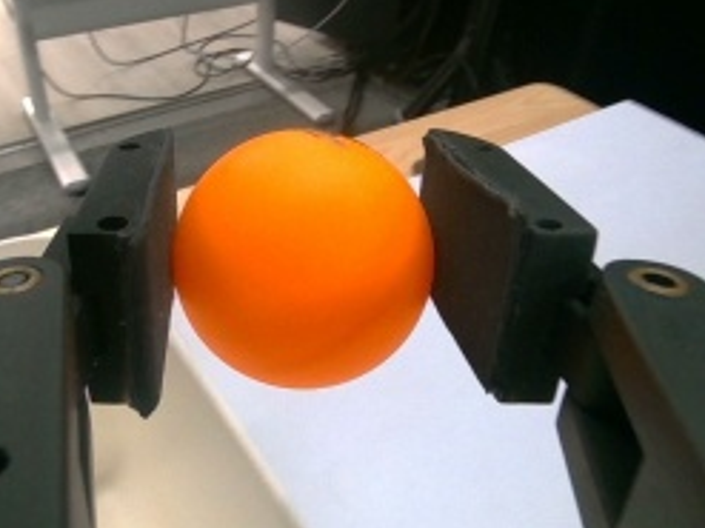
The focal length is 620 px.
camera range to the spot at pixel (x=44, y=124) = 1.65m
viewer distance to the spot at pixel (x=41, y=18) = 1.50m
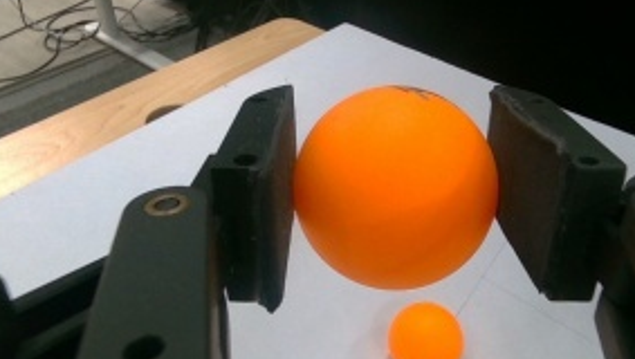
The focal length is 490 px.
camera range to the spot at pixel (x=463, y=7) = 1.23m
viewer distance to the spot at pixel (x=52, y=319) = 0.08m
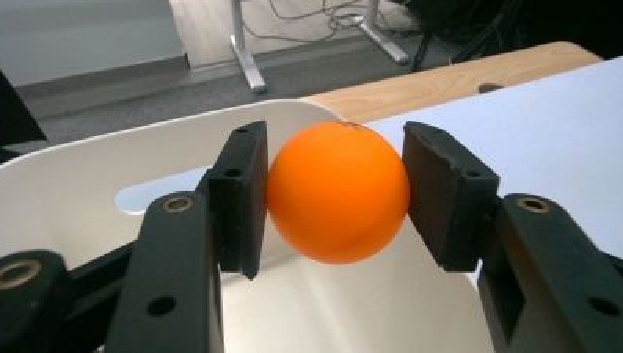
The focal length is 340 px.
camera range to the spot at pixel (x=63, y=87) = 1.53m
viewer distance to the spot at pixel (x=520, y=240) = 0.07m
